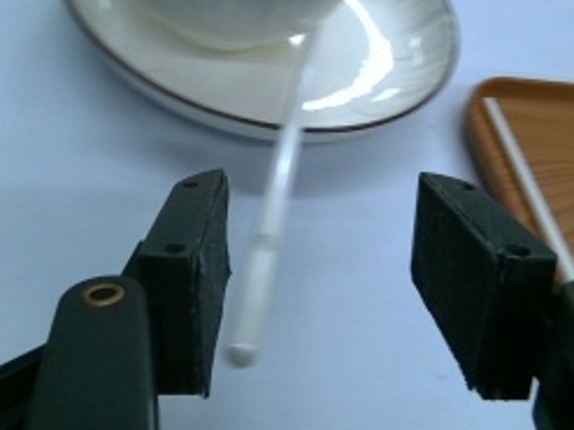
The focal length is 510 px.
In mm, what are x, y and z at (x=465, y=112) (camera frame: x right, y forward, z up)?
(85, 240, 49)

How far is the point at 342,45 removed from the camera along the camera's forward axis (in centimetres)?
25.6

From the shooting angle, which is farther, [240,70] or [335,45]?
[335,45]

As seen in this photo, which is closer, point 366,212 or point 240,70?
point 366,212

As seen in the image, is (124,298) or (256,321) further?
(256,321)

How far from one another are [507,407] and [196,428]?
0.11 m

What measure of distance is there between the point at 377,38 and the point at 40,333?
0.21 m

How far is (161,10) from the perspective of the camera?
178mm

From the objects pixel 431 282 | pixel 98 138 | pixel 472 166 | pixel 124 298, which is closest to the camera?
pixel 124 298

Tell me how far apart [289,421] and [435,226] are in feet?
0.29

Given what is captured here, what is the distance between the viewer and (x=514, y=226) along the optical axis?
83 millimetres

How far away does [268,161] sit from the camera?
0.674 ft

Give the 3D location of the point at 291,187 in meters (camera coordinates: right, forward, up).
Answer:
(0.002, 0.201, 0.011)

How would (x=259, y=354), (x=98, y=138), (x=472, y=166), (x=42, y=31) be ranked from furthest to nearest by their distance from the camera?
(x=472, y=166) > (x=42, y=31) > (x=98, y=138) > (x=259, y=354)

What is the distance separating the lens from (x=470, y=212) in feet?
0.29

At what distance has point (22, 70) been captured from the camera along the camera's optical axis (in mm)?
201

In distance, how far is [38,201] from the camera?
0.563 feet

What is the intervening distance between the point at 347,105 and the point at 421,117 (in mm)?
41

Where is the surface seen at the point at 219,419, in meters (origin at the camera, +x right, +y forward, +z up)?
(-0.020, 0.151, -0.061)

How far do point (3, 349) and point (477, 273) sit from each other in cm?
13.3

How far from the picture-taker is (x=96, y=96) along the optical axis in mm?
202

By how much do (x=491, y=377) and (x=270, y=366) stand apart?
0.09 meters

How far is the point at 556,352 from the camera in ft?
0.24
